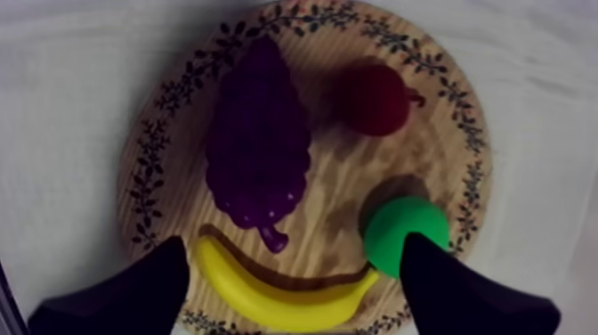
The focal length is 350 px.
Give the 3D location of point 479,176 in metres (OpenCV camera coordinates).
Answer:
(0.151, 0.007, 0.279)

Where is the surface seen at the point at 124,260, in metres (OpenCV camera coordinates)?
(-0.142, 0.071, 0.233)

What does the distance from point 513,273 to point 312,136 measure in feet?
0.98

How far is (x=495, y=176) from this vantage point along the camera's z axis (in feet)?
0.96

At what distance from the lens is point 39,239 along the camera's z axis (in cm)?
21.2

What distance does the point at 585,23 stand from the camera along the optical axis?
27.4 centimetres

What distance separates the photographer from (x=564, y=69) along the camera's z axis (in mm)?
281

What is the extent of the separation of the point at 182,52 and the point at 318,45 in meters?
0.09

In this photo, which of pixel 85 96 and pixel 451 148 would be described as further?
pixel 451 148

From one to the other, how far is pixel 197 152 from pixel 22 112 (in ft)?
0.46

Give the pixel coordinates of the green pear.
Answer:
[404, 233]

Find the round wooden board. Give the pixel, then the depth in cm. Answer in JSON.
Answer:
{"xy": [329, 178], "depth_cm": 25.3}

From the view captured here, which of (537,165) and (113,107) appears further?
(537,165)

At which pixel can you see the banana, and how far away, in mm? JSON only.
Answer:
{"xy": [285, 296], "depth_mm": 248}

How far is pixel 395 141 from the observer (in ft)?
0.84

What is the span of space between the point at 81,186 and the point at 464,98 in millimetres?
300

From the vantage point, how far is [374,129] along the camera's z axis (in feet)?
0.71

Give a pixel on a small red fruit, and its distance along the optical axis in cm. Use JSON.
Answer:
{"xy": [374, 99], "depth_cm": 20.4}

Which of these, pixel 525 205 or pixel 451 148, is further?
pixel 525 205

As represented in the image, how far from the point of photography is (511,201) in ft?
1.01

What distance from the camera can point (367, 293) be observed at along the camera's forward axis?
285 millimetres
